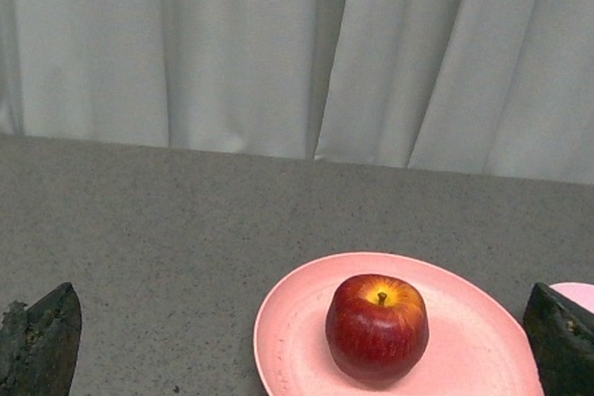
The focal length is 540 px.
Determine the physical width of the apple. (Unit: cm) Answer in JSON.
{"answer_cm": 7.5}
I'd like the distance from the camera to the apple. (Unit: cm) Answer in JSON.
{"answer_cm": 37.6}
